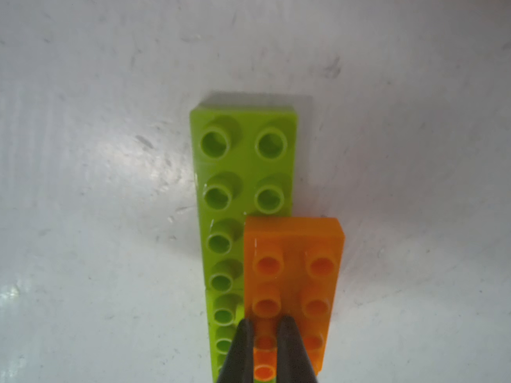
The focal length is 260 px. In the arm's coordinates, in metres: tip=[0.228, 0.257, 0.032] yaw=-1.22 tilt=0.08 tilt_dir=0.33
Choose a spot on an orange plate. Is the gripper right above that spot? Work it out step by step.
Orange plate: at (293, 270)
Going straight down, the gripper lands at: (250, 283)
Offset right in the picture ≈ 0.012 m
Offset up in the picture ≈ 0.024 m
Picture right, in the arm's axes = (cos(yaw), sin(yaw)) = (cos(-1.22), sin(-1.22)) = (0.344, -0.939)
Picture up, in the arm's axes = (-sin(yaw), cos(yaw)) = (0.939, 0.344)
Move = offset right × picture right + offset up × picture up = 0.012 × (0.344, -0.939) + 0.024 × (0.939, 0.344) = (0.027, -0.003) m
New position = tip + move = (0.228, 0.257) + (0.027, -0.003) = (0.255, 0.254) m
Length of the move = √(0.027² + (-0.003)²) = 0.027 m
Lined up (within 0.02 m)? 0.027 ≥ 0.02, so no
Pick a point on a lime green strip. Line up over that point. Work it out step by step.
Lime green strip: at (243, 162)
Going straight down, the gripper lands at: (250, 283)
Offset right in the picture ≈ -0.004 m
Offset up in the picture ≈ 0.056 m
Picture right, in the arm's axes = (cos(yaw), sin(yaw)) = (cos(-1.22), sin(-1.22)) = (0.344, -0.939)
Picture up, in the arm's axes = (-sin(yaw), cos(yaw)) = (0.939, 0.344)
Move = offset right × picture right + offset up × picture up = -0.004 × (0.344, -0.939) + 0.056 × (0.939, 0.344) = (0.051, 0.023) m
New position = tip + move = (0.228, 0.257) + (0.051, 0.023) = (0.279, 0.280) m
Length of the move = √(0.051² + 0.023²) = 0.056 m
Lined up before the move (within 0.02 m)? 0.056 ≥ 0.02, so no
